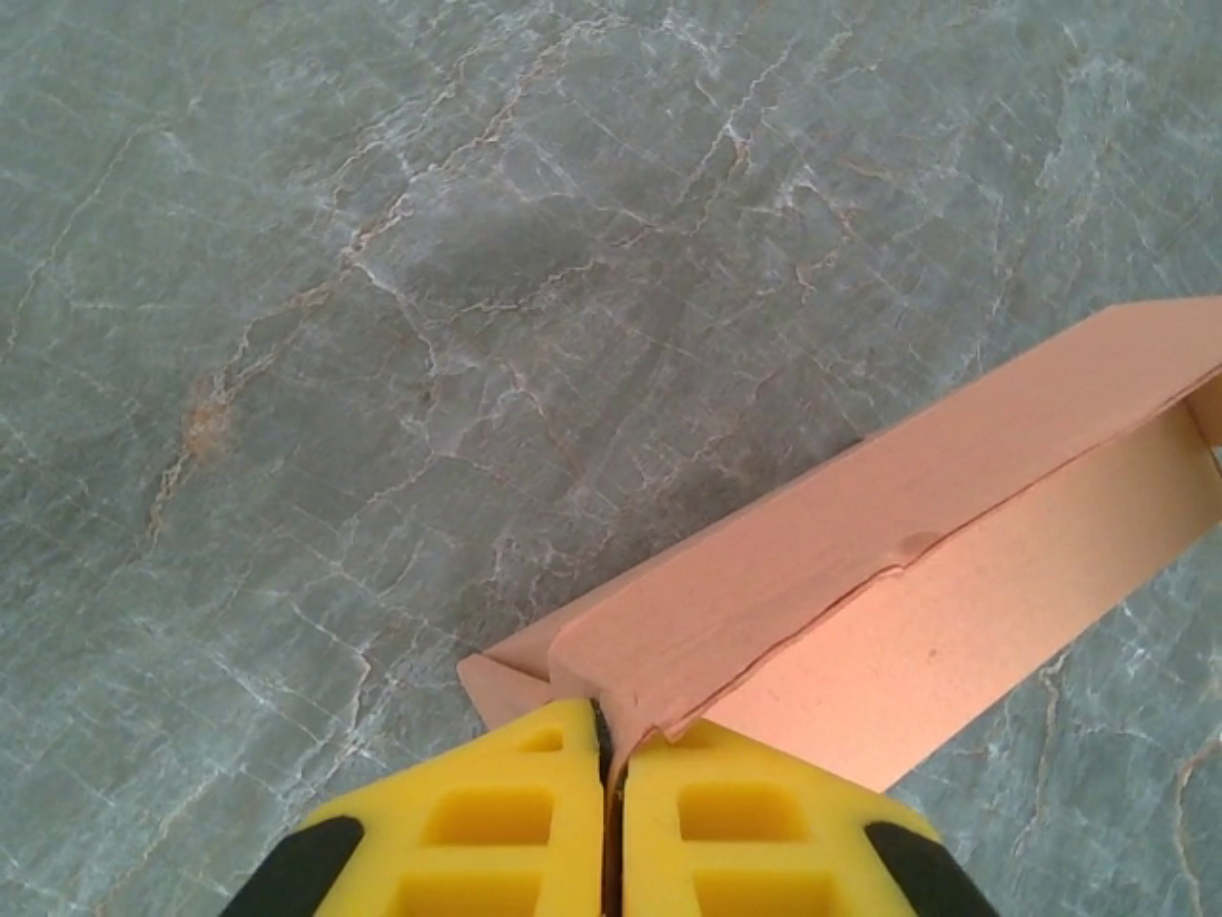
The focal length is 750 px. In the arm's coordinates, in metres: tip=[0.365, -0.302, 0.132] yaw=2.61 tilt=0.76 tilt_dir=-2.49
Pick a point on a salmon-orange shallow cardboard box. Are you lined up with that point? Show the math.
Salmon-orange shallow cardboard box: pixel (1093, 428)
Spot straight below the gripper: (475, 691)
Error right in the image ≈ 0.076 m
Error up in the image ≈ 0.043 m
Image right, in the arm's axes = (cos(yaw), sin(yaw)) = (cos(2.61), sin(2.61)) = (-0.862, 0.507)
Image up, in the arm's axes = (-sin(yaw), cos(yaw)) = (-0.507, -0.862)
Move = error right * image right + error up * image up = 0.076 * (-0.862, 0.507) + 0.043 * (-0.507, -0.862) = (-0.087, 0.001) m
New position = tip + move = (0.365, -0.302) + (-0.087, 0.001) = (0.278, -0.301) m
Distance to move = sqrt((-0.087)^2 + 0.001^2) = 0.087 m
Lined up (within 0.02 m)? 0.087 >= 0.02, so no
